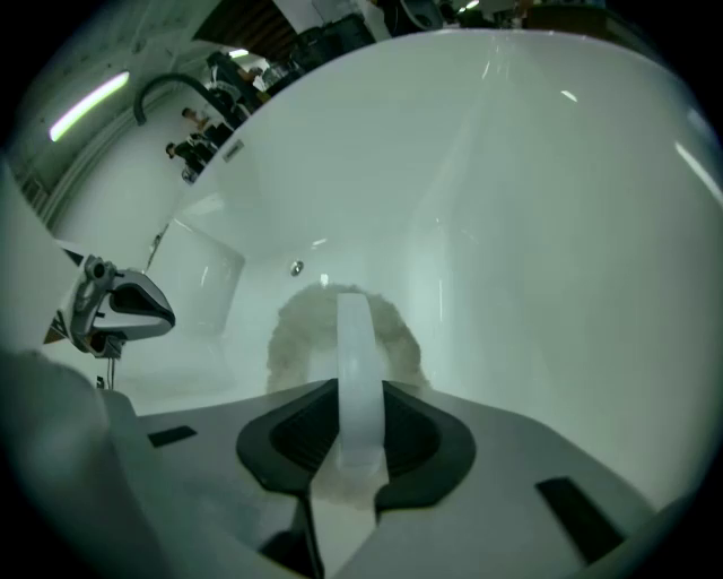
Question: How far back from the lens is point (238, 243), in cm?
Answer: about 74.3 centimetres

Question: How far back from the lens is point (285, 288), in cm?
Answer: about 61.1 centimetres

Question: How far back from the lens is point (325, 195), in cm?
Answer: about 45.0 centimetres

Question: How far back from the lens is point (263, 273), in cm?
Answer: about 70.9 centimetres

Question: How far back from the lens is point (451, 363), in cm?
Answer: about 30.9 centimetres

